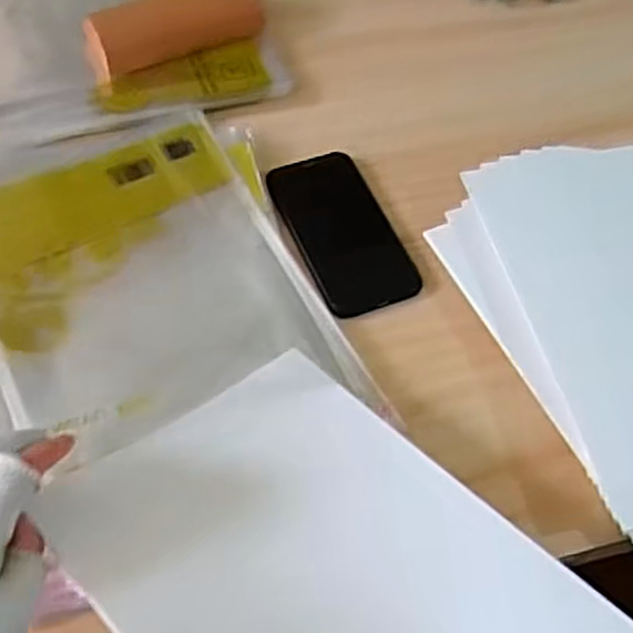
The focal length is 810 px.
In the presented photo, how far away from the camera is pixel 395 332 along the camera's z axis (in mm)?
604

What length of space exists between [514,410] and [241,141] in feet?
0.994

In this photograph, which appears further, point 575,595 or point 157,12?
point 157,12

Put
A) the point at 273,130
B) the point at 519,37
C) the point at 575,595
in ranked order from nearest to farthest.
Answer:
the point at 575,595 < the point at 273,130 < the point at 519,37

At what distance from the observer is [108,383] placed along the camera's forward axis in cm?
54.8

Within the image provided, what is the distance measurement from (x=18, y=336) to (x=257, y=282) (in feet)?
0.575

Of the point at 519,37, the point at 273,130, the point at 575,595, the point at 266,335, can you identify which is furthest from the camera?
the point at 519,37

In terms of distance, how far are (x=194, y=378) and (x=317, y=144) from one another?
0.788ft

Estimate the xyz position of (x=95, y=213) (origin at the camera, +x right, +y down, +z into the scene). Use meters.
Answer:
(-0.172, -0.080, 0.625)

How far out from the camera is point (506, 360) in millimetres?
589

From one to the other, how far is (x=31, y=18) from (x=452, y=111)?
0.394m

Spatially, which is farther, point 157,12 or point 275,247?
point 157,12

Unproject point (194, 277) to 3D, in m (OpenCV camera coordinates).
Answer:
(-0.091, -0.029, 0.602)

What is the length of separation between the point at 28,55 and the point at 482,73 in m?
0.411

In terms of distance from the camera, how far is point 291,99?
2.300 feet

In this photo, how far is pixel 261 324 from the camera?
579mm

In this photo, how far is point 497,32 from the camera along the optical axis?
0.768 meters

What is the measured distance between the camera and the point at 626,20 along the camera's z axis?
0.773 metres

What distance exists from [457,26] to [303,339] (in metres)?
0.378

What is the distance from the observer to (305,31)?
2.428ft

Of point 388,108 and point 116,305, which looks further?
point 388,108

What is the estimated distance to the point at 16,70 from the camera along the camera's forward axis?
0.700m

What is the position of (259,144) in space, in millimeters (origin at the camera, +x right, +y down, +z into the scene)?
(-47, -142, 667)
